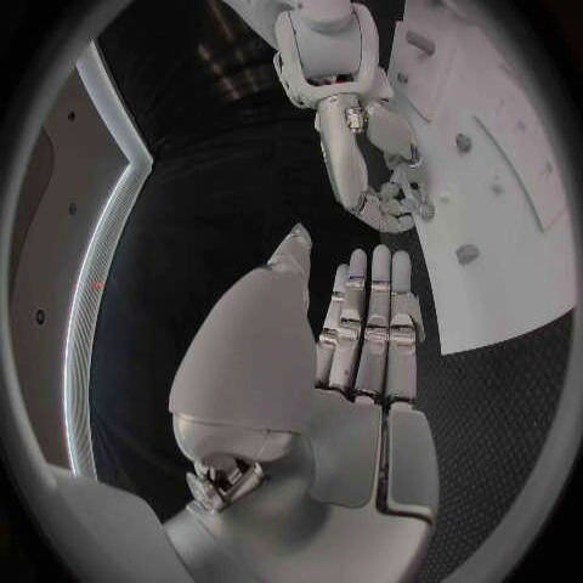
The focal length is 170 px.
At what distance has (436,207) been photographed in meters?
0.14

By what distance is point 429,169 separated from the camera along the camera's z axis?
141 millimetres
